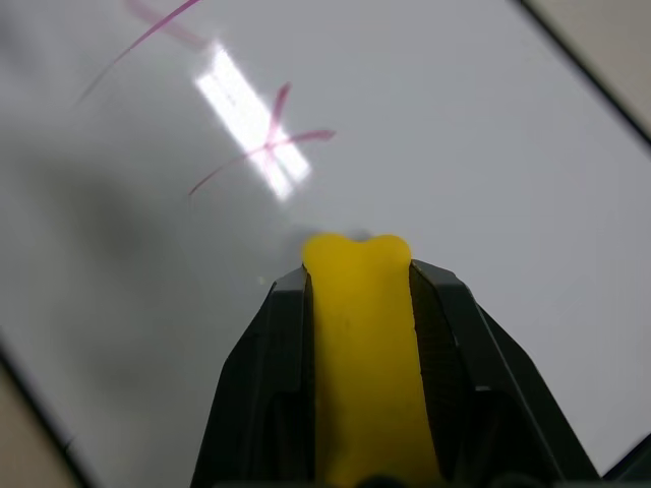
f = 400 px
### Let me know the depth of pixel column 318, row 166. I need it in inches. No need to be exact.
5 inches

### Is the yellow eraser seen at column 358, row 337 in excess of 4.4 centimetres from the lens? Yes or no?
Yes

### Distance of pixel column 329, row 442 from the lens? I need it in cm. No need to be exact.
8 centimetres

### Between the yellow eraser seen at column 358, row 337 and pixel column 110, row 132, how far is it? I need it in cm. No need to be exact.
10 centimetres

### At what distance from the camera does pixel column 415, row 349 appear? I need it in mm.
88 millimetres

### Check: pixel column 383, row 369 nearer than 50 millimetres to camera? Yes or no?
No

